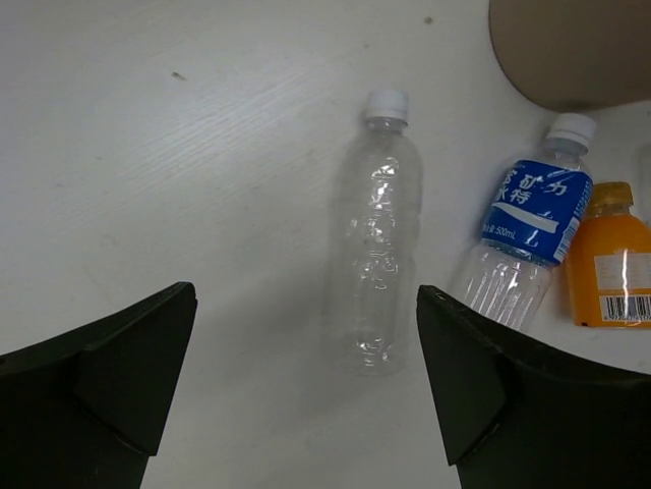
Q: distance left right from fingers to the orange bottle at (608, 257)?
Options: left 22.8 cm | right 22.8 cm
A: right 22.8 cm
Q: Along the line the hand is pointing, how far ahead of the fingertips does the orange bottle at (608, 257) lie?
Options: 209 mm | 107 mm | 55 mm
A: 107 mm
